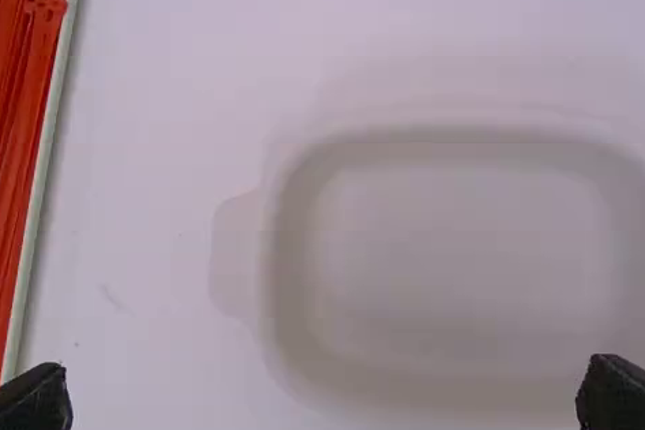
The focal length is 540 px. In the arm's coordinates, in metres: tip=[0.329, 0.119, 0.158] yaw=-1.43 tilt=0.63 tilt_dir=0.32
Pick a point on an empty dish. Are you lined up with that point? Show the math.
Empty dish: pixel (465, 255)
Spot straight below the gripper: (378, 318)
Gap right in the image ~ 0.047 m
Gap up in the image ~ 0.032 m
Image right, in the arm's axes = (cos(yaw), sin(yaw)) = (cos(-1.43), sin(-1.43)) = (0.140, -0.990)
Image up, in the arm's axes = (-sin(yaw), cos(yaw)) = (0.990, 0.140)
Move = gap right * image right + gap up * image up = 0.047 * (0.140, -0.990) + 0.032 * (0.990, 0.140) = (0.038, -0.042) m
Target = tip + move = (0.329, 0.119) + (0.038, -0.042) = (0.367, 0.077) m
Distance to move = sqrt(0.038**2 + (-0.042)**2) = 0.057 m
Lined up (within 0.02 m)? 0.057 >= 0.02, so no
